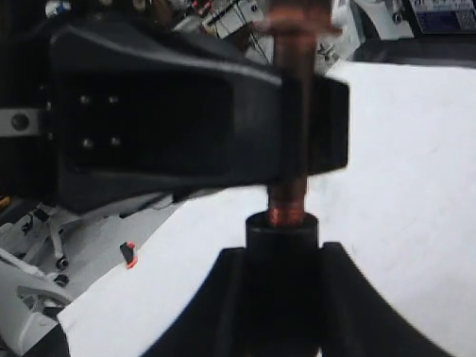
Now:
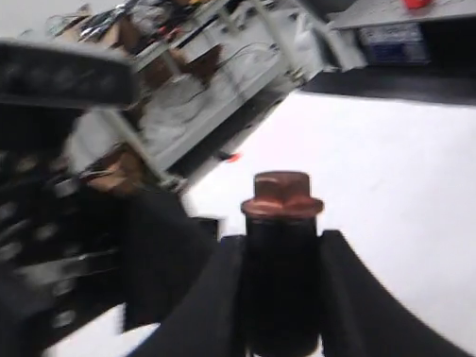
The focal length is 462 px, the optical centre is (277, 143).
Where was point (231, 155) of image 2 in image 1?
hidden
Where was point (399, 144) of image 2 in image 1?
[451, 110]
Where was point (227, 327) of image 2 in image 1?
on the gripper
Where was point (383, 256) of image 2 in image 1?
[438, 215]
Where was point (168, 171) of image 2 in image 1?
hidden
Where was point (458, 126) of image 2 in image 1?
out of view
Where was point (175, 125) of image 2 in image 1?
hidden
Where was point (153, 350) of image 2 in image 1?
on the gripper
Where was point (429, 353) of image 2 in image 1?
on the gripper
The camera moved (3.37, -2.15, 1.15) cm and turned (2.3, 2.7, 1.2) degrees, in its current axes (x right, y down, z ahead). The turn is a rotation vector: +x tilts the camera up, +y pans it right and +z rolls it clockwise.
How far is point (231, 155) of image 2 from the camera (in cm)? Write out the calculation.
In image 1: hidden, so can't triangulate
Estimated depth ≈ 73.9 cm
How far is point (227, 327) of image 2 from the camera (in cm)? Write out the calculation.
In image 1: it moves with the camera, so can't triangulate
Estimated depth ≈ 8.6 cm
